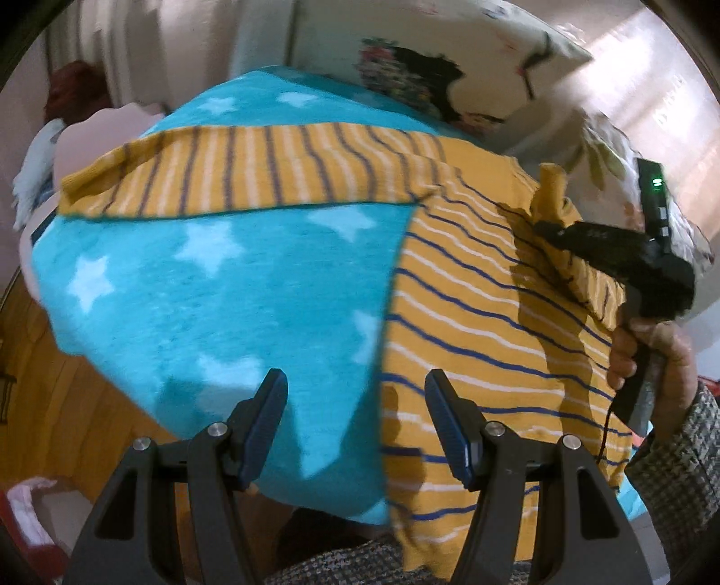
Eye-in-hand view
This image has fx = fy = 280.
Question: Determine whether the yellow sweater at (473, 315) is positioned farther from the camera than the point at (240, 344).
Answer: Yes

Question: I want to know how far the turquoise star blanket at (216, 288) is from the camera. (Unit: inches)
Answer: 7.0 inches

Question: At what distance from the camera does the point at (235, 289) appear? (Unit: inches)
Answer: 7.1 inches

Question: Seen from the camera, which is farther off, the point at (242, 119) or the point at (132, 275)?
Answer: The point at (242, 119)

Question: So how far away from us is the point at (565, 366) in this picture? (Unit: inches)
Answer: 8.5 inches

